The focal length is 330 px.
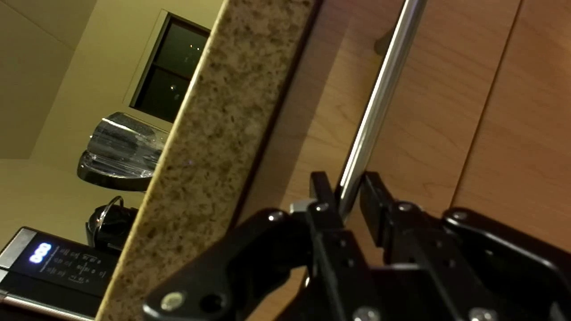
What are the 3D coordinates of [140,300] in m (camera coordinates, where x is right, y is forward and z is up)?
(-0.065, 0.144, -0.062)

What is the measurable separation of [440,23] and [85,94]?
4714 millimetres

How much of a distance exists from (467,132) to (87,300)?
0.632 metres

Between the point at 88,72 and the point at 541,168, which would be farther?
the point at 88,72

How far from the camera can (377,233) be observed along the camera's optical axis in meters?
0.144

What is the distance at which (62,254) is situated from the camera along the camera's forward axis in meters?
0.597

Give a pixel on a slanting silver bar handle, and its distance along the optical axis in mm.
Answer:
(378, 102), 167 mm

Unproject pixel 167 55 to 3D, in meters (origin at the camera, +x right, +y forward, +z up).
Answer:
(-1.580, 4.317, 1.407)

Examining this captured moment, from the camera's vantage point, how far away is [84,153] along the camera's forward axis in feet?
2.112

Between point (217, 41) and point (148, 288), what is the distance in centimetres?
11.6

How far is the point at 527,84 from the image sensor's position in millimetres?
216

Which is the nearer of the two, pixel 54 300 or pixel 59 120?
pixel 54 300

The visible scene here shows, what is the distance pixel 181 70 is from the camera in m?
4.353

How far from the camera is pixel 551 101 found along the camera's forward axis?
0.719ft

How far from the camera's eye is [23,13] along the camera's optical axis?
10.550ft

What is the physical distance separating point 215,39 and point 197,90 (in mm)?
25

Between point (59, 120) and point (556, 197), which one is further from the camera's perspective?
point (59, 120)

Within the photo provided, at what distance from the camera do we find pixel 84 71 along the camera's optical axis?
405.6 cm
